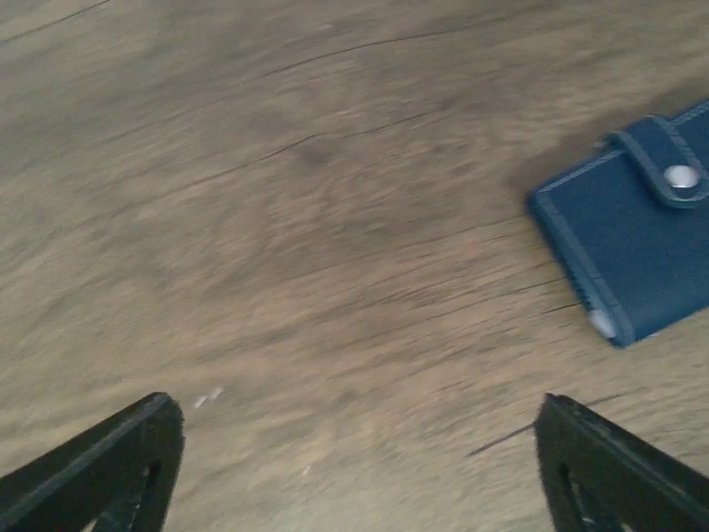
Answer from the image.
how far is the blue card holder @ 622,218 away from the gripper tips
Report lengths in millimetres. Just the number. 144
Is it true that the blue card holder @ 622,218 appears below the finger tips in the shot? no
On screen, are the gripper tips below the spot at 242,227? yes
